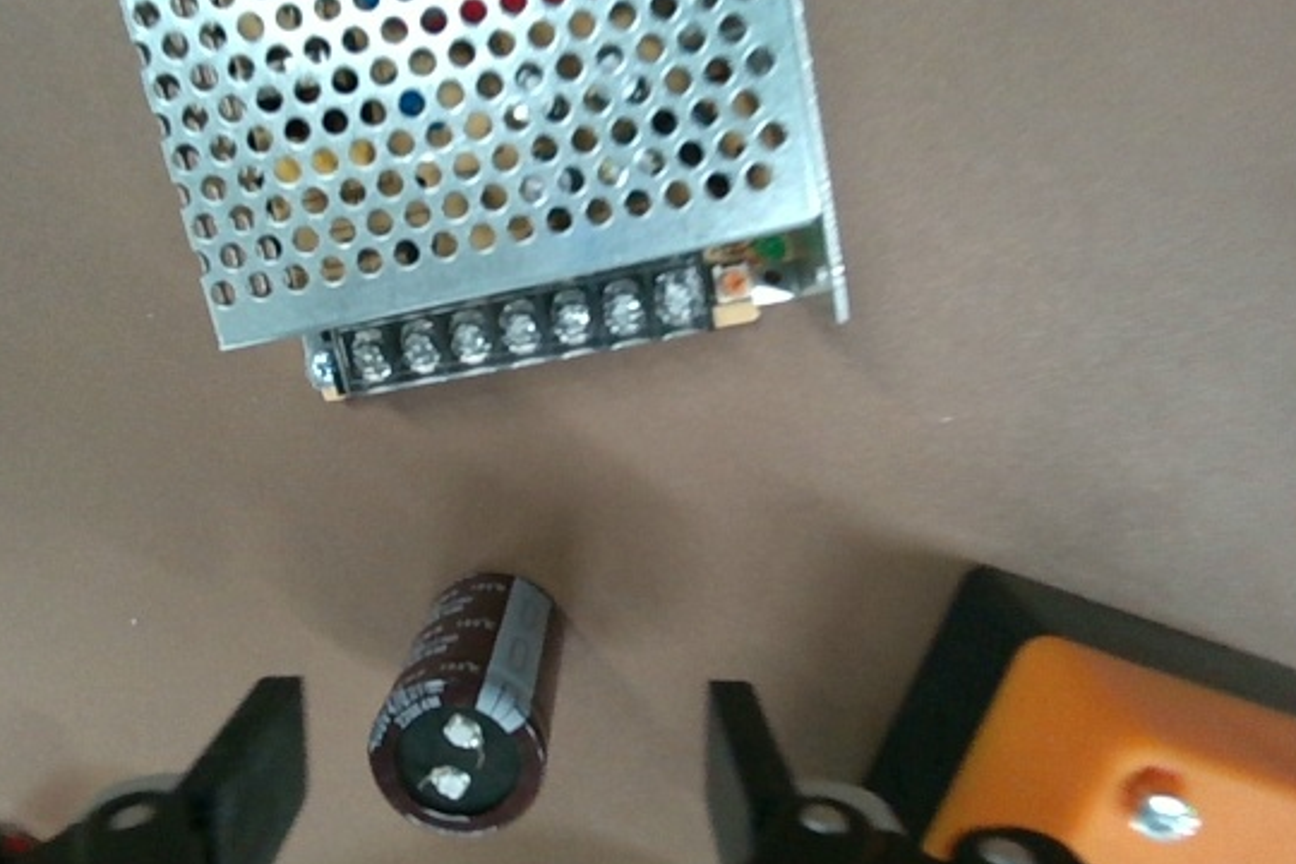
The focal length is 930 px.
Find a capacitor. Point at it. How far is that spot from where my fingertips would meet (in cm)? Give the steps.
Where the fingertips would meet: at (503, 753), depth ≈ 16.4 cm
Capacitor: at (471, 702), depth ≈ 14.3 cm
Forward = object depth - fingertip depth = 14.3 - 16.4 = -2.1 cm
Right of the fingertips ≈ -0.4 cm
Down from the fingertips ≈ -1.6 cm
Distance = √(forward² + right² + down²) = √((-2.1)² + (-0.4)² + (-1.6)²) = 2.7 cm
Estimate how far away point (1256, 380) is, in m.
0.173
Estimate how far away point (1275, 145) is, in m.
0.164
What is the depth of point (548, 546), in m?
0.190
